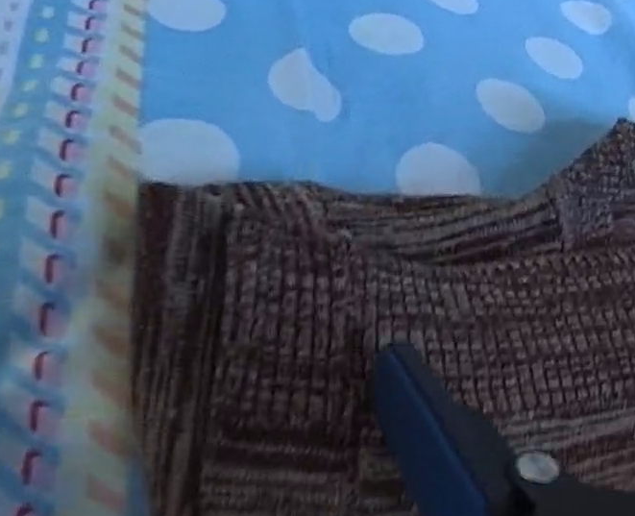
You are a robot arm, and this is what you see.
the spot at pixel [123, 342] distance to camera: 12.8 centimeters.
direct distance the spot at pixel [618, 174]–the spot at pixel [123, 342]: 17.0 centimeters.
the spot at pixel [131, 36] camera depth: 18.3 centimeters.
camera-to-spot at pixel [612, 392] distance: 15.1 centimeters.
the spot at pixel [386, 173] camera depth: 18.3 centimeters.
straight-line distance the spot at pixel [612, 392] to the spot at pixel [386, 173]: 9.7 centimeters.
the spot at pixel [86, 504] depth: 10.7 centimeters.
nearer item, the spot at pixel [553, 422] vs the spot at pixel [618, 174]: The spot at pixel [553, 422].
